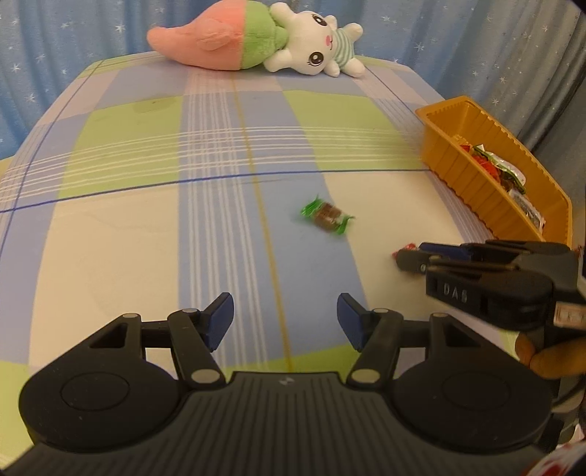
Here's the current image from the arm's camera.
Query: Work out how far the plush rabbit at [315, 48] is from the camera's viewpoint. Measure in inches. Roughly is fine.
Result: Maybe 15 in.
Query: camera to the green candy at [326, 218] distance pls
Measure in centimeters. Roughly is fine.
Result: Approximately 24 cm.
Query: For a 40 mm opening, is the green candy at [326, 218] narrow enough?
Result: yep
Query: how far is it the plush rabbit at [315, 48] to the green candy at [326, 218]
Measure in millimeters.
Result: Straight line: 315 mm.
